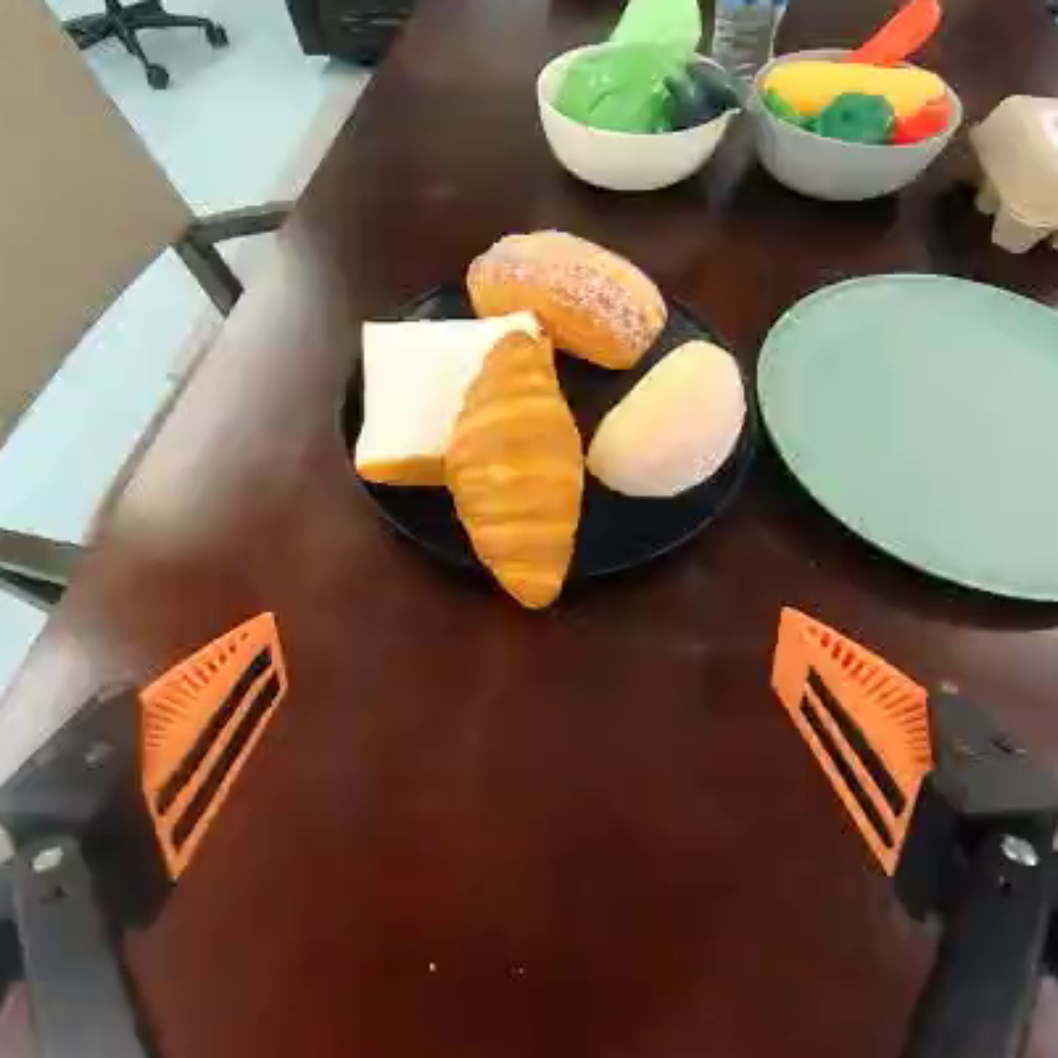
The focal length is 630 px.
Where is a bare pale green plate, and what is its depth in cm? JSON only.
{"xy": [977, 426], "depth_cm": 39.5}
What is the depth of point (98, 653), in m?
0.322
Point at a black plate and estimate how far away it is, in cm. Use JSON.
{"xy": [645, 534], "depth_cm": 34.7}
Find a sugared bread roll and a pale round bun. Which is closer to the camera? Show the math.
Sugared bread roll: at (563, 296), depth ~ 39.6 cm
Pale round bun: at (671, 420), depth ~ 33.9 cm
Depths: 33.9 < 39.6
Answer: pale round bun
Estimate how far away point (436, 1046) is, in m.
0.235
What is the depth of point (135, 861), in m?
0.114
